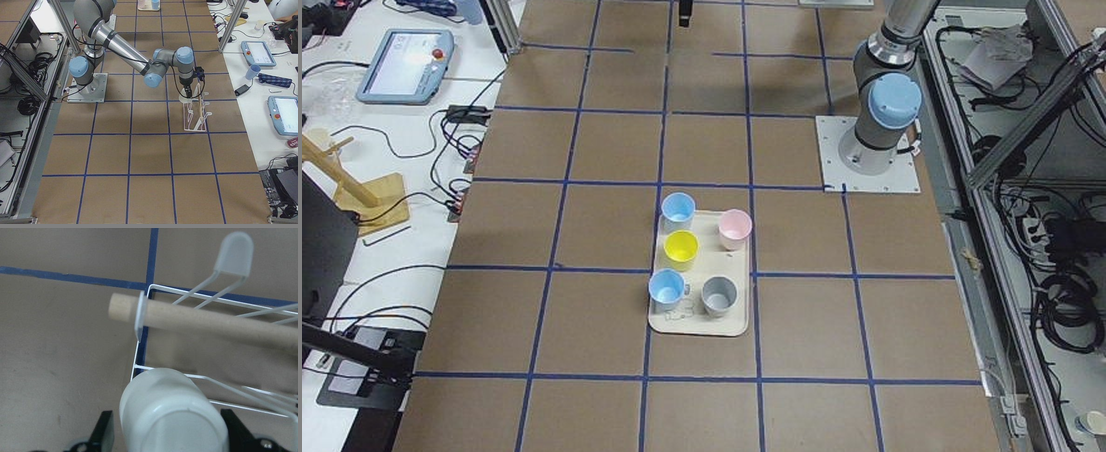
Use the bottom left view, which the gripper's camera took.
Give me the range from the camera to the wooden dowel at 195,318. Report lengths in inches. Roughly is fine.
Approximately 4 inches.
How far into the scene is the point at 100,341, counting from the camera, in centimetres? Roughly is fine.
Approximately 28 centimetres.
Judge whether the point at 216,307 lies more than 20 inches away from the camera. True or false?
False.
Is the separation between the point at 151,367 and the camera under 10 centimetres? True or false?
False.
